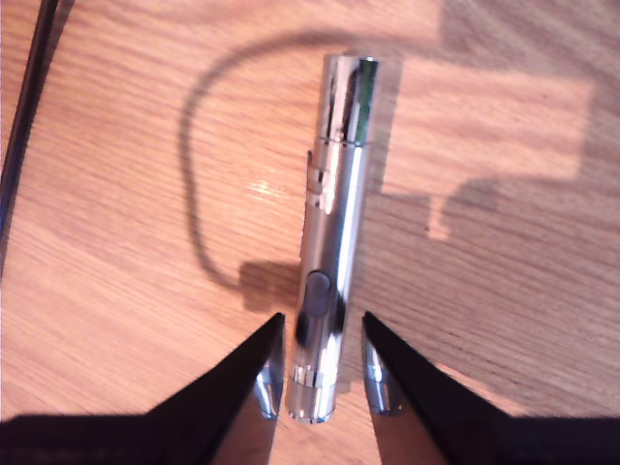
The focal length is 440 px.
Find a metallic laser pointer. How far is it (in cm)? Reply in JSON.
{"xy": [339, 159], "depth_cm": 11.4}
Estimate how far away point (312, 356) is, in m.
0.13
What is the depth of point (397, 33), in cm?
11.9
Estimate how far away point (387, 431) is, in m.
0.10
